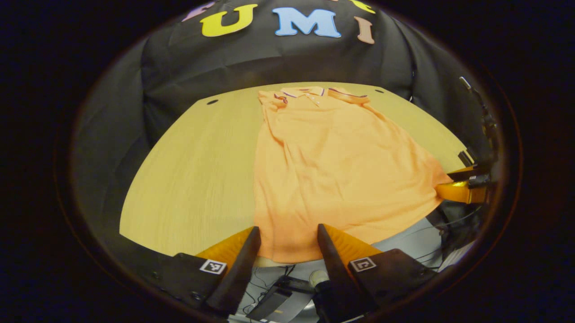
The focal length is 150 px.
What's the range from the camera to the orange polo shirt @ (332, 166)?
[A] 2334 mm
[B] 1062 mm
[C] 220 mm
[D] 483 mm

C

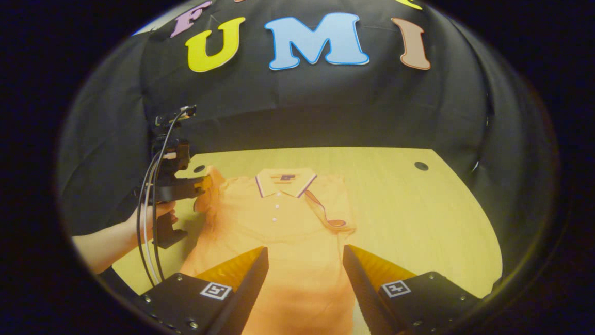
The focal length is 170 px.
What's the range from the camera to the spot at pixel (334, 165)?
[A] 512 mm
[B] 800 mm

A

